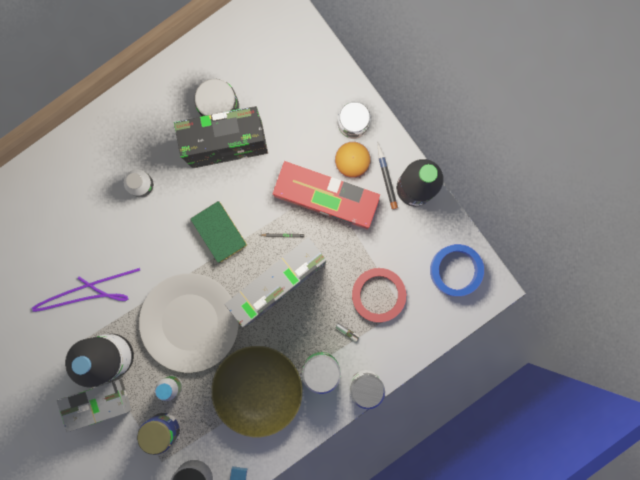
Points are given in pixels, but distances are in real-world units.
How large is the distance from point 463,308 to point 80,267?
76.9 centimetres

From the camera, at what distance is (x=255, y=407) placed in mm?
2362

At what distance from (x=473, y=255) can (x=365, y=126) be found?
0.330 m

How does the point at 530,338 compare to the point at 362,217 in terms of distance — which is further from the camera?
the point at 530,338

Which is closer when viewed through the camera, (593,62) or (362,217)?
(362,217)

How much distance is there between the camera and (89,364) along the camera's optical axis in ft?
6.767

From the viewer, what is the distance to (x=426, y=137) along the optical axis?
3.241 m

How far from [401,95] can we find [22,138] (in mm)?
1252

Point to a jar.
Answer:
[215, 97]

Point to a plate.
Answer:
(188,323)

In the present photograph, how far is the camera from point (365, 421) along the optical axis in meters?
3.210

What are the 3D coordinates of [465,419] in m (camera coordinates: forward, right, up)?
(3.065, 0.375, -0.462)

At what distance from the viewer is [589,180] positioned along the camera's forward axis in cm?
323.6

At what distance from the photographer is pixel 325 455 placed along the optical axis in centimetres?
320.6

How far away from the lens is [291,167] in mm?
2314

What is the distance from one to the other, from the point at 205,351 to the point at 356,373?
30.3 centimetres

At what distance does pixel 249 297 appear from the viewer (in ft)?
6.801

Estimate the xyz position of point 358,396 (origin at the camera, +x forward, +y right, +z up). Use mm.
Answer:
(2246, 73, -295)
